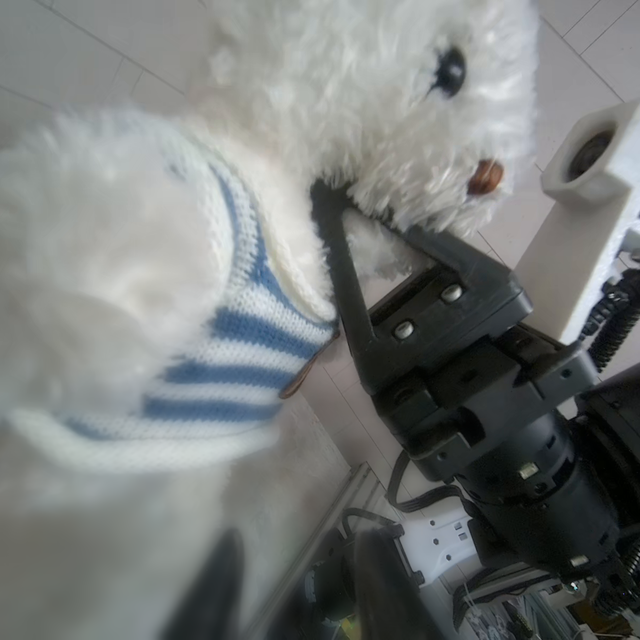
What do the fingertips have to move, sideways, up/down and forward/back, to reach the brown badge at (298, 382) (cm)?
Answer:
right 0.2 centimetres, up 0.1 centimetres and forward 7.3 centimetres
